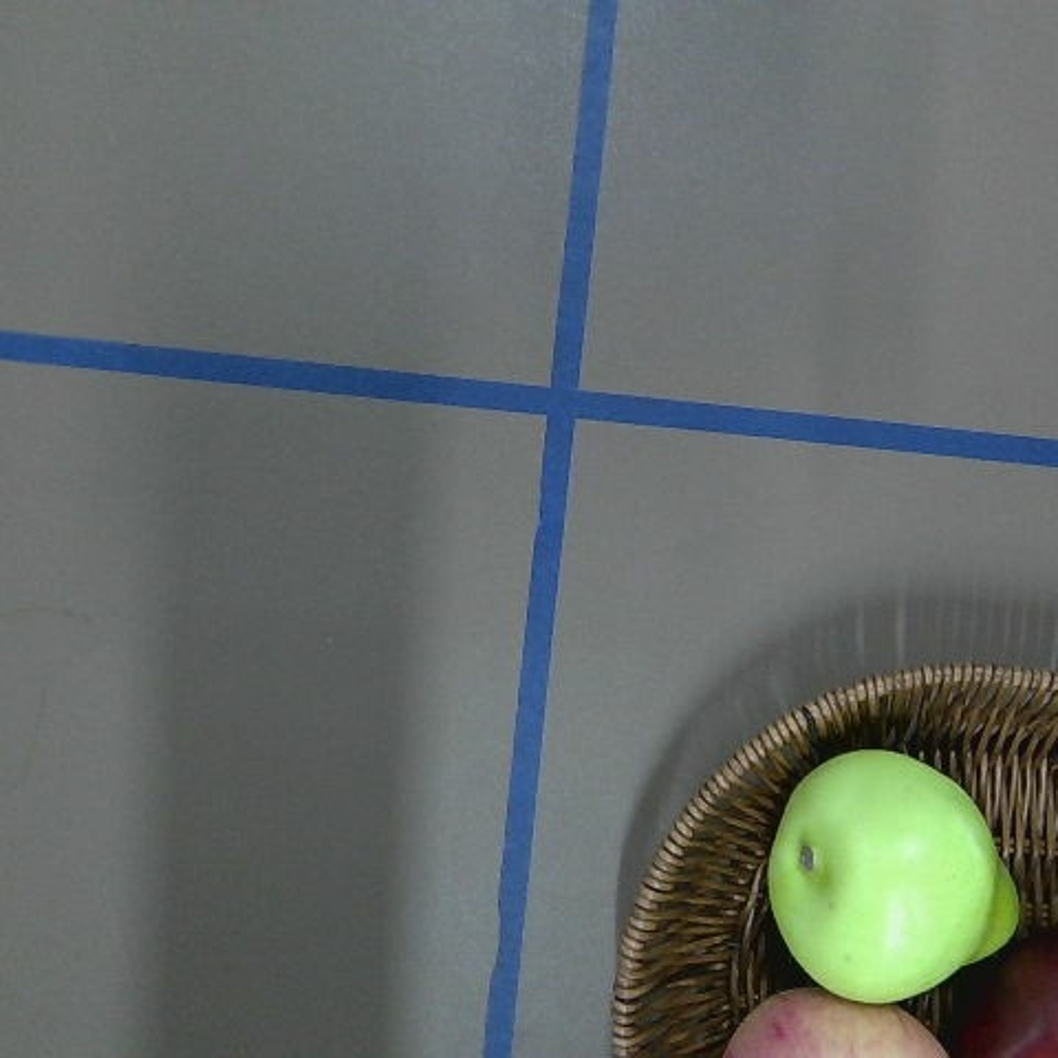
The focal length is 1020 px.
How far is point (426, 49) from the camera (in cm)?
35.5
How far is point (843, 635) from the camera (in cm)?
36.9
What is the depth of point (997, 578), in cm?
37.1
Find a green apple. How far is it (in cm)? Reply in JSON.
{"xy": [891, 891], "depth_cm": 30.1}
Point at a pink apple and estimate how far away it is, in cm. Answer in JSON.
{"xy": [803, 1023], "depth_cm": 30.5}
